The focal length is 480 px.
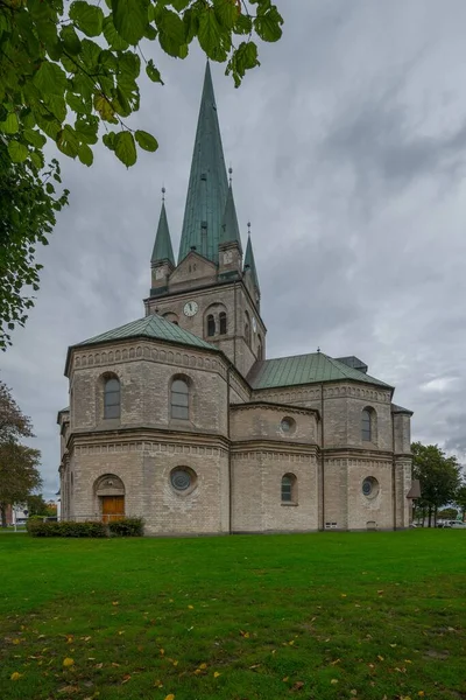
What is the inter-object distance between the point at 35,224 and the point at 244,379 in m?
26.6

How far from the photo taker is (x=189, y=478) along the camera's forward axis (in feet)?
86.1

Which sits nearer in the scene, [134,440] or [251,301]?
[134,440]

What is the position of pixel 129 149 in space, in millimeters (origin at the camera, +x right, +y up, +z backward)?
(-719, 1393, -3355)

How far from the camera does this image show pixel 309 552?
16.4 metres

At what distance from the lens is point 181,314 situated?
4169 centimetres

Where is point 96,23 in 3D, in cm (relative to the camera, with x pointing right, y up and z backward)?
(-82, 195, -288)

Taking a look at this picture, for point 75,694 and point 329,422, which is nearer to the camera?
point 75,694

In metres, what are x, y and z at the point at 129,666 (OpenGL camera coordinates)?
(-1.19, -3.67, -5.58)

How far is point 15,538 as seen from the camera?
2517 cm

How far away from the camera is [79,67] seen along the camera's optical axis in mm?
3127

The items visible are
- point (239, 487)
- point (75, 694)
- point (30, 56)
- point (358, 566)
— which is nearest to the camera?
point (30, 56)

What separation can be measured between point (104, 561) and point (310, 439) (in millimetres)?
20000

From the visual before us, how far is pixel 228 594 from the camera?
9438 mm

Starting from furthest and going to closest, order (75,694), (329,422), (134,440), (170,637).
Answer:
(329,422) → (134,440) → (170,637) → (75,694)

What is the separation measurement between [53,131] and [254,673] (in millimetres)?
5707

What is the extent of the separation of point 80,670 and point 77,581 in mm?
5881

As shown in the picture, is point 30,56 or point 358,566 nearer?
point 30,56

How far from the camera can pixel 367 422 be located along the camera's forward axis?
116ft

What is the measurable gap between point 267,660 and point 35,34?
254 inches

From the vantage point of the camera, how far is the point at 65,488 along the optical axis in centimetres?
3412

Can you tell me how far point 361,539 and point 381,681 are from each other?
1941cm

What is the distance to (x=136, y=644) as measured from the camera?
20.7ft
